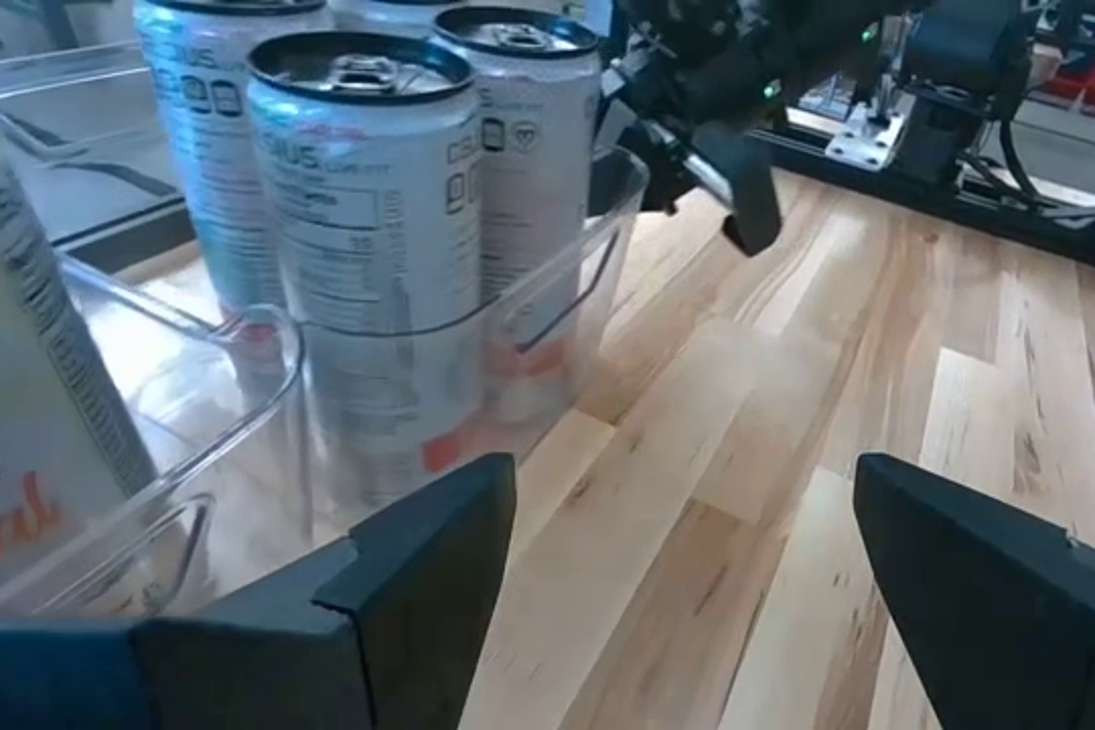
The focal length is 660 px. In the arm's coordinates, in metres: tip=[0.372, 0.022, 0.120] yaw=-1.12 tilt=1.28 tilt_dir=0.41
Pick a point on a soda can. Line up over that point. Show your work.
Soda can: at (65, 455)
Going straight down, the gripper lands: below the image
Error right in the image ≈ -0.130 m
Error up in the image ≈ 0.024 m
Image right, in the arm's axes = (cos(yaw), sin(yaw)) = (cos(-1.12), sin(-1.12)) = (0.436, -0.900)
Image up, in the arm's axes = (-sin(yaw), cos(yaw)) = (0.900, 0.436)
Move = error right × image right + error up × image up = -0.130 × (0.436, -0.900) + 0.024 × (0.900, 0.436) = (-0.035, 0.127) m
New position = tip + move = (0.372, 0.022) + (-0.035, 0.127) = (0.337, 0.149) m
Length of the move = √((-0.035)² + 0.127²) = 0.132 m
Lined up already (within 0.02 m)? 0.132 ≥ 0.02, so no
